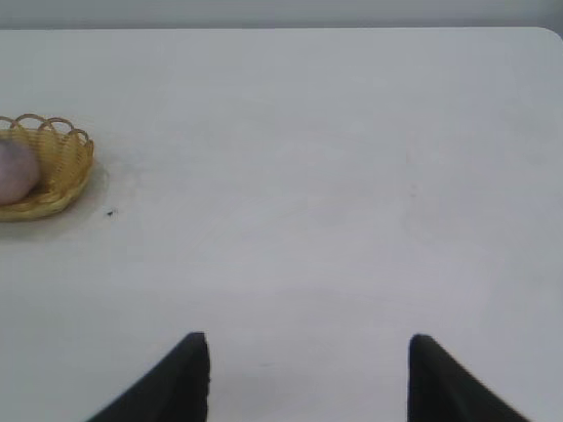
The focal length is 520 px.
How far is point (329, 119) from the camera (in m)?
0.52
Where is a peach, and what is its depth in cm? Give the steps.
Location: (7, 169)
Endpoints: (9, 140), (9, 203)
Apparent size = 203 - 140 = 63 px
Actual size ~ 5.1 cm
Distance = focal length * actual size / apparent size = 520 * 5.1 / 63 = 42.1 cm
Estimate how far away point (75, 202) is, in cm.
44.9
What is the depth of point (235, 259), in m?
0.41
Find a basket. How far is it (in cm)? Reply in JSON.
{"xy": [63, 169], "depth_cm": 44.6}
